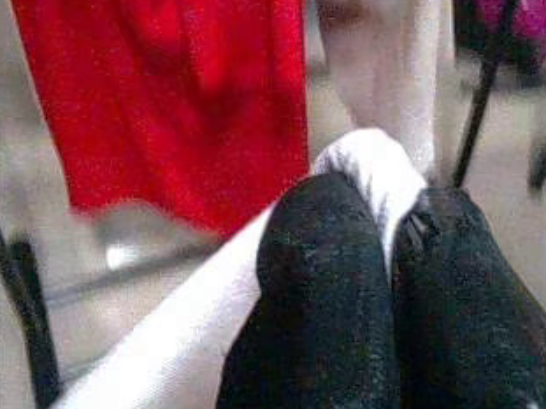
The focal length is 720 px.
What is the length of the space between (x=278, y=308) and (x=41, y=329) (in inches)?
38.91

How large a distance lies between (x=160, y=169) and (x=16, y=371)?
0.356m

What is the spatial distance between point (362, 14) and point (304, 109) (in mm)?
114

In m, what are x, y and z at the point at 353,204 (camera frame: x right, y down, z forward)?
(0.009, 0.000, 0.083)

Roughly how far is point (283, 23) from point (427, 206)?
0.546m

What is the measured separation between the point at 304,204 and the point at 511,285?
0.083ft

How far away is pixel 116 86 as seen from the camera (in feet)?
2.533

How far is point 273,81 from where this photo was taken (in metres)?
0.677

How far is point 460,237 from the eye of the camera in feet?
0.246

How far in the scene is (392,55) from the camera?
25.59 inches

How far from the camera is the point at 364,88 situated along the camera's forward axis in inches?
27.71

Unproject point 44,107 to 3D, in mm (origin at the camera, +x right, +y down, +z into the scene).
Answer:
(-255, -109, 816)

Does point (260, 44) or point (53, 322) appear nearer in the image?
point (260, 44)

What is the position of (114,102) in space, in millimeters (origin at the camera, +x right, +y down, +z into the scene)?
(-175, -115, 807)

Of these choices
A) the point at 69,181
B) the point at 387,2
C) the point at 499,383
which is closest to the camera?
the point at 499,383

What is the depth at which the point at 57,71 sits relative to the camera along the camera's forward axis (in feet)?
2.560

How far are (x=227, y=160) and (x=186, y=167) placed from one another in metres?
0.067

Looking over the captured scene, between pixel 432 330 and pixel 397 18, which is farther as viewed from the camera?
pixel 397 18

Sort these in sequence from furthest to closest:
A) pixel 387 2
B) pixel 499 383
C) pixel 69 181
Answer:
pixel 69 181 → pixel 387 2 → pixel 499 383

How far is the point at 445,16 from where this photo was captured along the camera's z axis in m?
0.614

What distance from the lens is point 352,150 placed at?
0.097 m

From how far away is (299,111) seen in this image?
2.306 feet
